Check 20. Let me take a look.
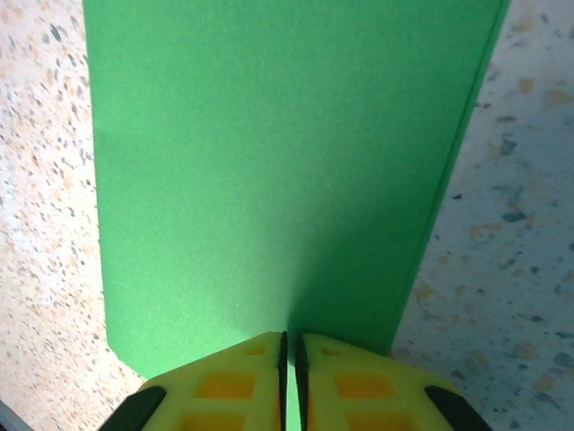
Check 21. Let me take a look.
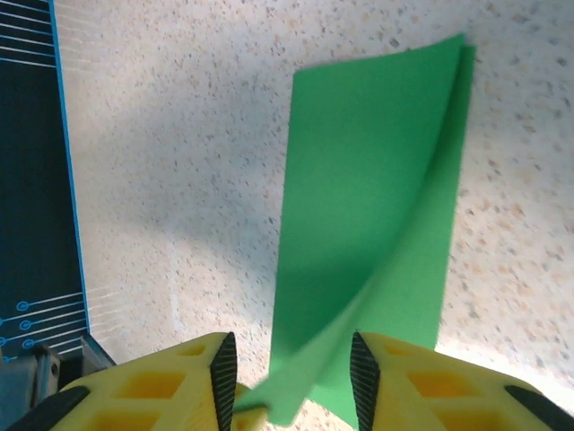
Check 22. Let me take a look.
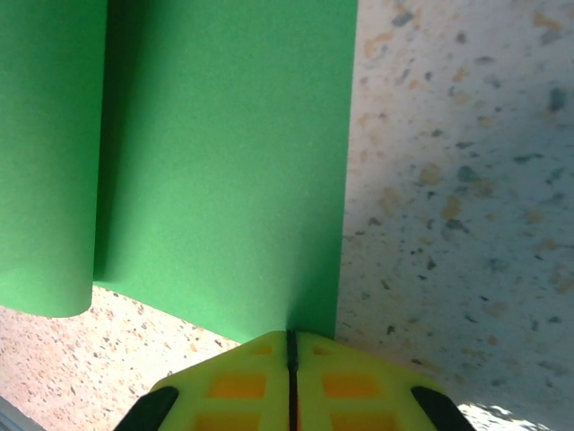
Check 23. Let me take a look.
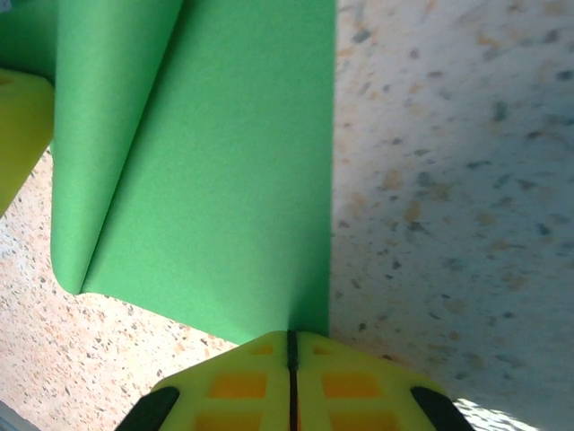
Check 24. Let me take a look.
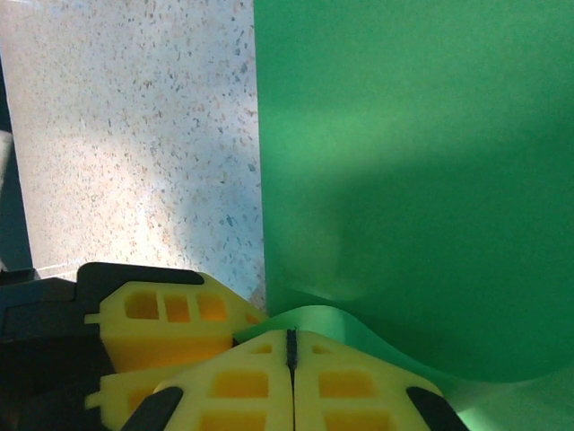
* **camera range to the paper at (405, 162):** 3.4in
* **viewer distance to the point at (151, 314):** 4.5in
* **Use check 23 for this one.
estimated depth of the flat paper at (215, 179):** 3.4in
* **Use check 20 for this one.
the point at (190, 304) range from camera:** 4.4in
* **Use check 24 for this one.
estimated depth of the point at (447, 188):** 3.2in
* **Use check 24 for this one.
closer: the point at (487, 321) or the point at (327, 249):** the point at (487, 321)
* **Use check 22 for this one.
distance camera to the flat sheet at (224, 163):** 3.3in
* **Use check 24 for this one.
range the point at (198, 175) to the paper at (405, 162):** 3.9in
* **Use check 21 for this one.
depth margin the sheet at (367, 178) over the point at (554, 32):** 2.3in
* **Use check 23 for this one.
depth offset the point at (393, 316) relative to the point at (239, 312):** -0.9in
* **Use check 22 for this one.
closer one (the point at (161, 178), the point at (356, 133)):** the point at (356, 133)
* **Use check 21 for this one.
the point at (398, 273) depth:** 6.6in
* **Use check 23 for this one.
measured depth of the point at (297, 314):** 3.5in
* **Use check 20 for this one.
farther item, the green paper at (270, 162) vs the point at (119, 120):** the point at (119, 120)
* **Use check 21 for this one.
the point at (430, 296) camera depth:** 6.2in
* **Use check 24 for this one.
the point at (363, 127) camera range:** 3.7in
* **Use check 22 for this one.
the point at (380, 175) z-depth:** 2.6in
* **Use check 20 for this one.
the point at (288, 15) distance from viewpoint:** 2.7in
